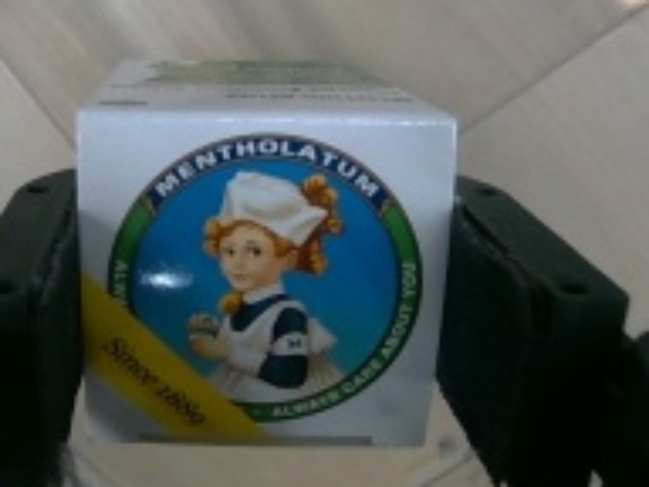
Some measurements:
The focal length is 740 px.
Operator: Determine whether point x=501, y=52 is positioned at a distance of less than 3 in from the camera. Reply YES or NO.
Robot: NO
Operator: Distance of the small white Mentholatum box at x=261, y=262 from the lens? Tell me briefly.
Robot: Roughly 3.5 in.
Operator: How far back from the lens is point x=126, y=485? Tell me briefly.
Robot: About 8.0 in.
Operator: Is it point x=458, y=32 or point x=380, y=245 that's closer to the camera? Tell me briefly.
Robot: Point x=380, y=245 is nearer.
